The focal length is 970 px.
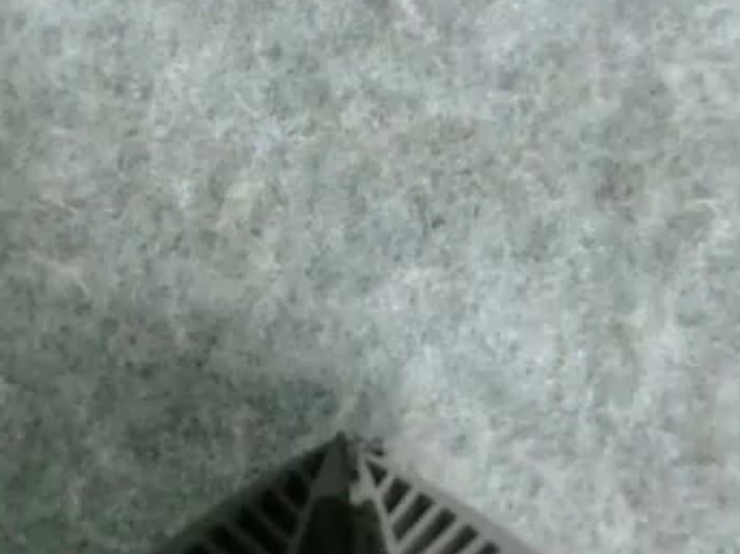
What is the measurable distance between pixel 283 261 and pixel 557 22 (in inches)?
1.92

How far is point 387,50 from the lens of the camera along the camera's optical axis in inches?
5.25

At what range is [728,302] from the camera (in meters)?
0.125

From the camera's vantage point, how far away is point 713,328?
0.411ft

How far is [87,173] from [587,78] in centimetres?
6.9

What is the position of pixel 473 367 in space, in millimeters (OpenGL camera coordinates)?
(14, -12, -128)

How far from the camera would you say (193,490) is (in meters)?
0.130

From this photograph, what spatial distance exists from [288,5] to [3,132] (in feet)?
0.141

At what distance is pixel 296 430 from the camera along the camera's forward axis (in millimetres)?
129

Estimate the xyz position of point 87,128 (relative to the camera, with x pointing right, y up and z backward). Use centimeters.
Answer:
(-3.9, 2.0, -13.6)

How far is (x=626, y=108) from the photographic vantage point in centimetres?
12.9

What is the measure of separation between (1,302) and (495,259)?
2.65 inches

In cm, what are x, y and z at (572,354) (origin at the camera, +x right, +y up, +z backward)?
(2.7, -1.0, -12.7)

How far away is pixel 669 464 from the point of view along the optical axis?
12.4cm

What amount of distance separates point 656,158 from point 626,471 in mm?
41

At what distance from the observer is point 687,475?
4.88 inches

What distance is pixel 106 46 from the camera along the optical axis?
0.450 ft

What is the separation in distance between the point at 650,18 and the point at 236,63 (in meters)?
0.056
